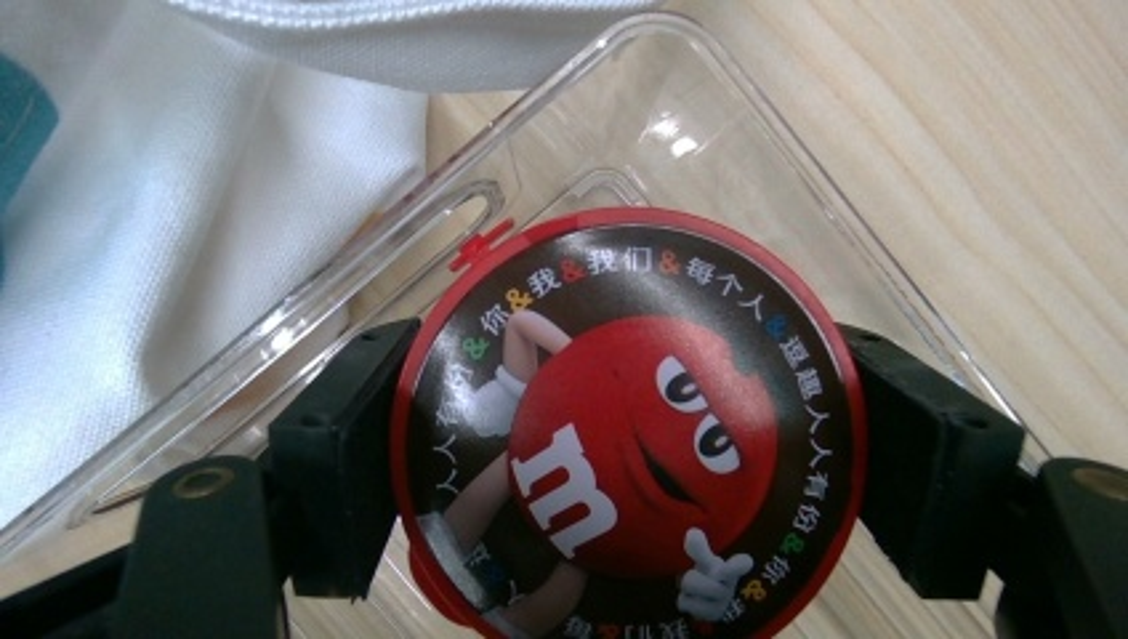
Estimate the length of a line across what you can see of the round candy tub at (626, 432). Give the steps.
True span ≈ 6.0 cm
Edge pixels: (395, 422), (863, 422)
Span in the image = 863 - 395 = 468 px
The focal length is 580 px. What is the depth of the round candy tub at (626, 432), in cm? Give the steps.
Distance = focal length × true span / span in the image = 580 × 6.0 / 468 = 7.4 cm
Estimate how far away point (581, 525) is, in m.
0.07
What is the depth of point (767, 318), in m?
0.07
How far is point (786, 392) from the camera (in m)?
0.07
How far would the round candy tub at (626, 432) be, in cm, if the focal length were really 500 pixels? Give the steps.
Distance = focal length × true span / span in the image = 500 × 6.0 / 468 = 6.4 cm
